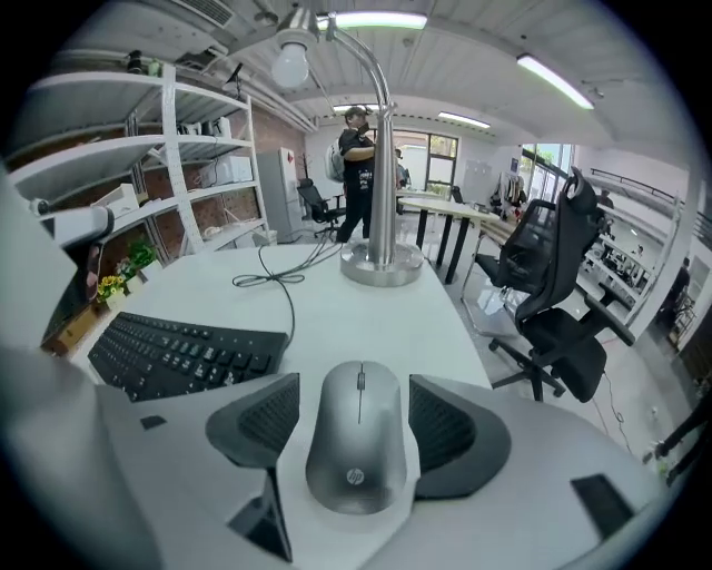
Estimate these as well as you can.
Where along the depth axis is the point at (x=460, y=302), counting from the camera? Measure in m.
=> Its depth is about 1.34 m.
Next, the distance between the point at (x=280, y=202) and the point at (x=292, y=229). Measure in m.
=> approx 0.46 m
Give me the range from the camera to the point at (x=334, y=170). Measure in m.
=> I'd estimate 1.42 m.
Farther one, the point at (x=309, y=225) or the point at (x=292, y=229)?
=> That's the point at (x=309, y=225).
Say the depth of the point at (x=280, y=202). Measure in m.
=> The camera is 2.23 m from the point at (x=280, y=202).
